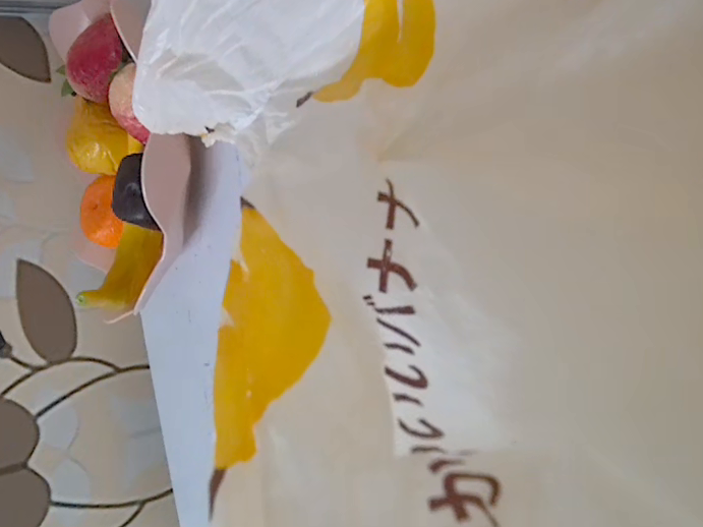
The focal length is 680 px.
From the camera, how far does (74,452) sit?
0.747 metres

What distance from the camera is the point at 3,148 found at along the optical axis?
2.516 feet

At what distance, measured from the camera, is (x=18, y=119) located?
0.785 m

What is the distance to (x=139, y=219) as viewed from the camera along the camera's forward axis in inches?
20.04

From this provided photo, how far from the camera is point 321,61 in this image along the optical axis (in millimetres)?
166

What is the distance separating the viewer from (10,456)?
0.709 metres

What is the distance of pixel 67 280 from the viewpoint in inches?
30.73

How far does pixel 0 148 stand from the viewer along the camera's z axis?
0.765m

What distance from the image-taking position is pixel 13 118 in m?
0.781
